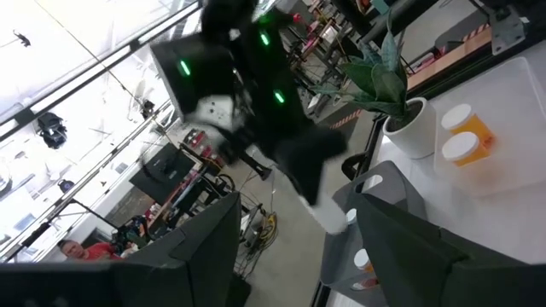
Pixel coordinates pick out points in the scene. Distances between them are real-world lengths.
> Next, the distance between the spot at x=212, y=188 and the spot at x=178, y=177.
Close to 0.45 m.
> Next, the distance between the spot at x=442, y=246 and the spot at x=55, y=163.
Close to 5.01 m.
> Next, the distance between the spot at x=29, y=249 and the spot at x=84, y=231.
Close to 0.64 m.
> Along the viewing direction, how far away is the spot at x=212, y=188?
3.47 m, roughly.
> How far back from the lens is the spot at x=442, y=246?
Around 0.06 m.
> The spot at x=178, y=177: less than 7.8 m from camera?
yes
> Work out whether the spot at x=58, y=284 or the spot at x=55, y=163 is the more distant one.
the spot at x=55, y=163
